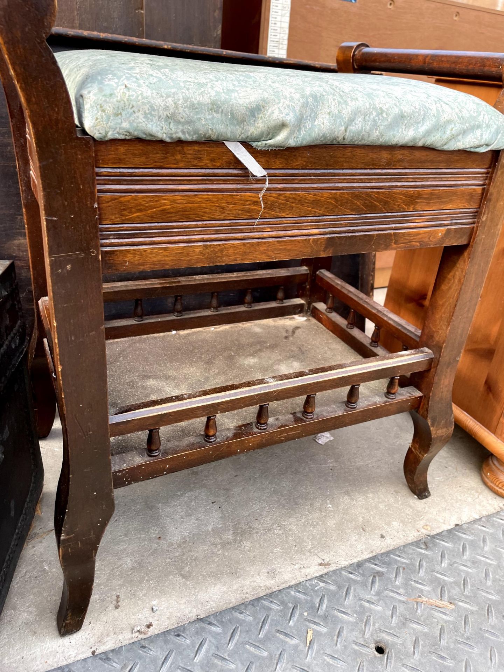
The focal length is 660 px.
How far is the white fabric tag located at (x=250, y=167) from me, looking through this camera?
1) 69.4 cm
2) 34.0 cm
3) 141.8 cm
1

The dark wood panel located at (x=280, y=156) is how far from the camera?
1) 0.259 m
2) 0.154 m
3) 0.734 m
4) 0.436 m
3

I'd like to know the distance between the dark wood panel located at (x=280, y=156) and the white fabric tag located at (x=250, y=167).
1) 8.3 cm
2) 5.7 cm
2

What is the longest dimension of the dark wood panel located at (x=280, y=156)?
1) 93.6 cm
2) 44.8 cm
2

